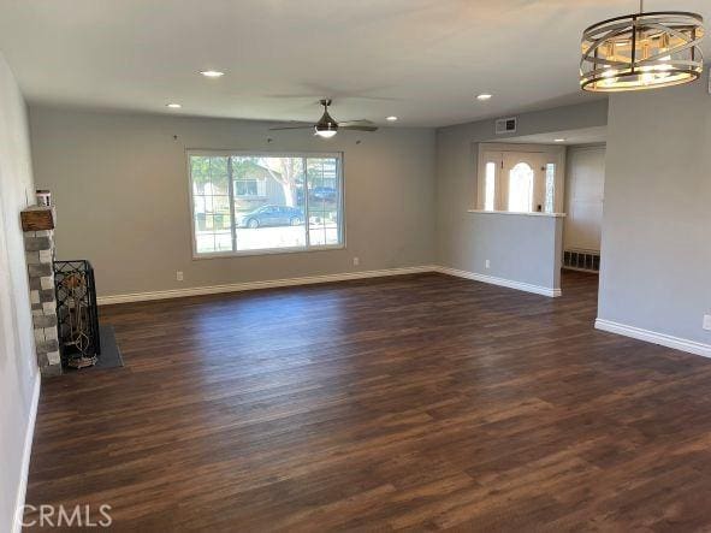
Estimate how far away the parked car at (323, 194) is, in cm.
794.9
